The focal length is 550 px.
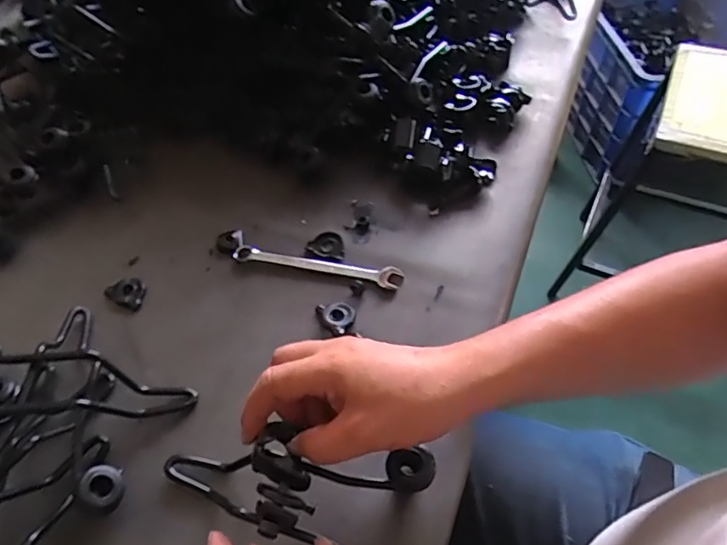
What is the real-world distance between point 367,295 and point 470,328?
98 mm

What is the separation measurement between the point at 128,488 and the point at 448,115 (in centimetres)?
48.0

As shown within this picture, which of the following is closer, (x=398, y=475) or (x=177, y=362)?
(x=398, y=475)

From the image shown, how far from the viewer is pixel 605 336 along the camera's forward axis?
0.358 metres

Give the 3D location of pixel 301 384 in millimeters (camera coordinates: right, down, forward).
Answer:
(-38, 69, 335)

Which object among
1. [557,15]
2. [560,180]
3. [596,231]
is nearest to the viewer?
[557,15]

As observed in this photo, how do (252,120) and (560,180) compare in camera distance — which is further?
(560,180)

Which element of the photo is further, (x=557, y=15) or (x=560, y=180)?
(x=560, y=180)

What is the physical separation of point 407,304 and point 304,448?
18.9cm

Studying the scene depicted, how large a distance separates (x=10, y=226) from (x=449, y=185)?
1.529 ft

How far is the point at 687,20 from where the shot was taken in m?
1.921

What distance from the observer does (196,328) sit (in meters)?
0.503

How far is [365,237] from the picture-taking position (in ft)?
1.800

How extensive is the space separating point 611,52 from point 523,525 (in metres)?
1.324

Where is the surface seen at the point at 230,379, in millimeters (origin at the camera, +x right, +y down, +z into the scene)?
(-114, 92, 471)

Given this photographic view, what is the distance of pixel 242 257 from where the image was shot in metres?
0.540

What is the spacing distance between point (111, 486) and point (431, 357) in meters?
0.253

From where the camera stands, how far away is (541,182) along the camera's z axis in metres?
0.566

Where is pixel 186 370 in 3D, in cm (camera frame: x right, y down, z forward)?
(-15.4, 8.5, 47.5)

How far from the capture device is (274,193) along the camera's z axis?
1.947ft

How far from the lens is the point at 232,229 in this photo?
569 millimetres

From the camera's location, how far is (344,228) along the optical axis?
560mm

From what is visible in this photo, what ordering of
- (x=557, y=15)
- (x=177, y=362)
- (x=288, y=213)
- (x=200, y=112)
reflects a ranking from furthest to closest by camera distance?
(x=557, y=15)
(x=200, y=112)
(x=288, y=213)
(x=177, y=362)
